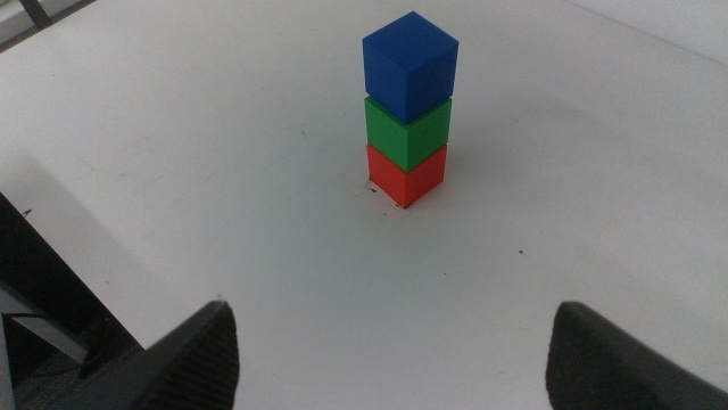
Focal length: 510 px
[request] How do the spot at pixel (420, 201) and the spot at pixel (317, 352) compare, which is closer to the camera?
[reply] The spot at pixel (317, 352).
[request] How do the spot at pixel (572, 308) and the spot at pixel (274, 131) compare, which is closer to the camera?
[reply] The spot at pixel (572, 308).
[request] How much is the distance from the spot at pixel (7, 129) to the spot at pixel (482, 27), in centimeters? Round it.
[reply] 54 centimeters.
